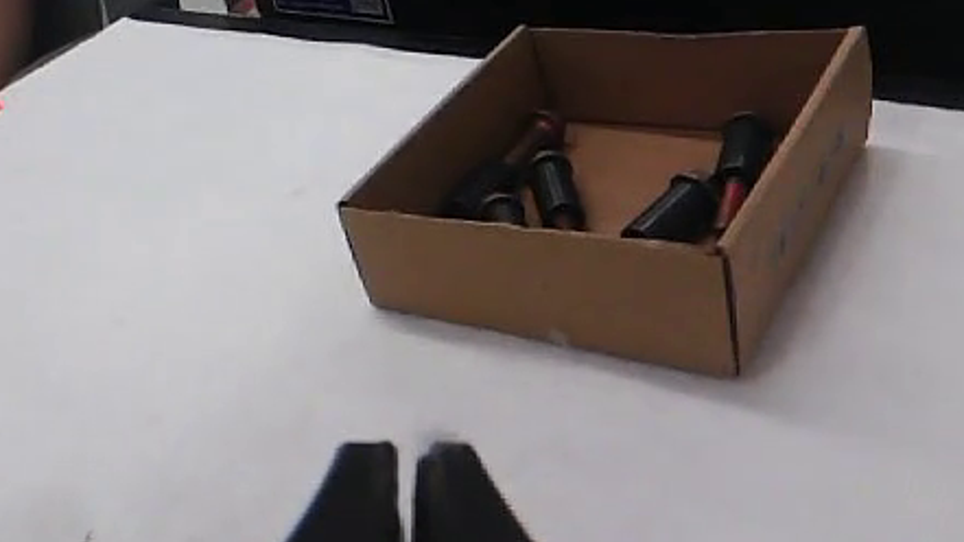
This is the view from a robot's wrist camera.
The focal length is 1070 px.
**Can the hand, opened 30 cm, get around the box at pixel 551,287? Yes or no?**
Yes

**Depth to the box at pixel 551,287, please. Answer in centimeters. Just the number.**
36.3

